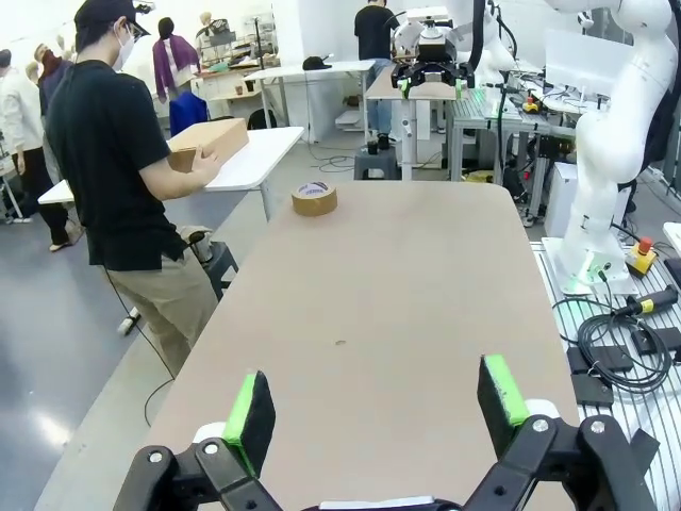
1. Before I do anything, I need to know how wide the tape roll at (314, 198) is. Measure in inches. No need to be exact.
4 inches
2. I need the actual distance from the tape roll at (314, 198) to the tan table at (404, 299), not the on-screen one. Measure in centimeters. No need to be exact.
37 centimeters
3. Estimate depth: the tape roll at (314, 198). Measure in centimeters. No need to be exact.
91 centimeters
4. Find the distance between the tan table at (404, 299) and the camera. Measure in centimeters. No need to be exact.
66 centimeters
